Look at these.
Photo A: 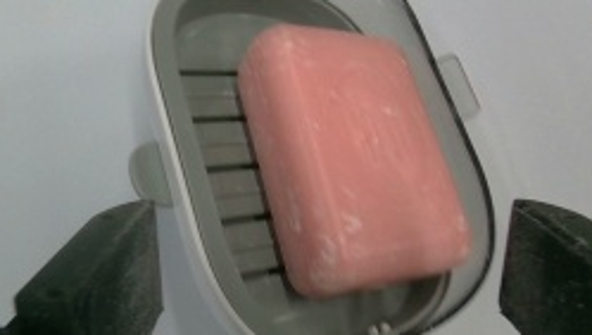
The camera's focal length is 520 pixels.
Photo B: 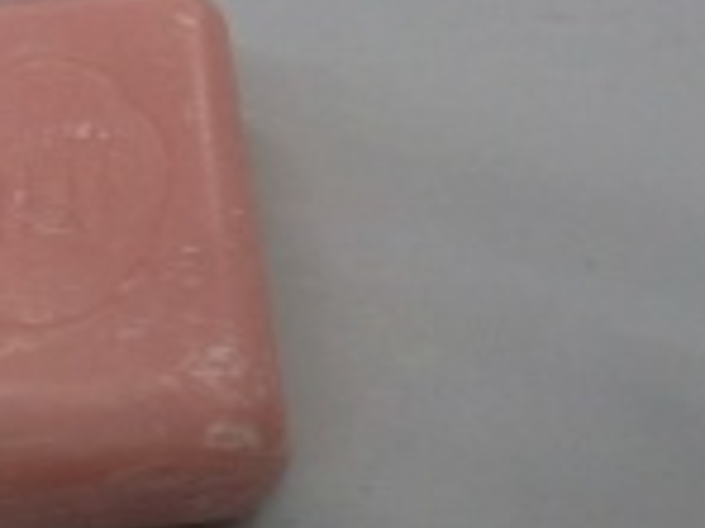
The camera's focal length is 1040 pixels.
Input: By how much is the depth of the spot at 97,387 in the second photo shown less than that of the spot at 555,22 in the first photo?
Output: 117mm.
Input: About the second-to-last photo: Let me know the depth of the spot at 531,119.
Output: Approx. 212mm.
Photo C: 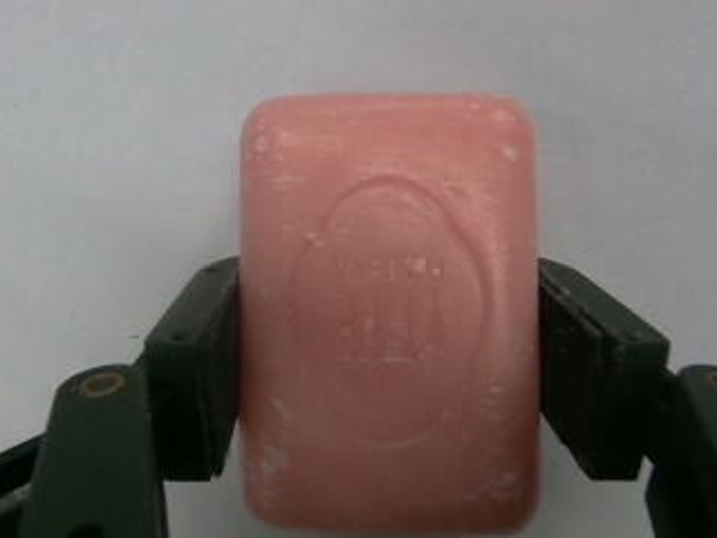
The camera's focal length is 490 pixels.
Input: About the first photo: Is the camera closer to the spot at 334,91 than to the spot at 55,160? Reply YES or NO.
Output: YES.
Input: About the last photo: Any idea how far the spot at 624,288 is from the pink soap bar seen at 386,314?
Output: Approx. 62mm.
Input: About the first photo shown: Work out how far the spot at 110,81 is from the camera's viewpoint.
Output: Approx. 215mm.
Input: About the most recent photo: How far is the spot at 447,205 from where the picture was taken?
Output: Approx. 71mm.
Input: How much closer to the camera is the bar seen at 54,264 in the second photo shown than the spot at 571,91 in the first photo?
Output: 96mm.
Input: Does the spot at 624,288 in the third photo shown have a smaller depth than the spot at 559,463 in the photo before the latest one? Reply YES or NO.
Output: YES.
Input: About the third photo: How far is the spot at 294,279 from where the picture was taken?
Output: Approx. 71mm.
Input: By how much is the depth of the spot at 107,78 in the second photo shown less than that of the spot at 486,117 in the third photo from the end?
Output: 75mm.
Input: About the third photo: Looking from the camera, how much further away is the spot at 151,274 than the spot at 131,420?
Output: Approx. 54mm.
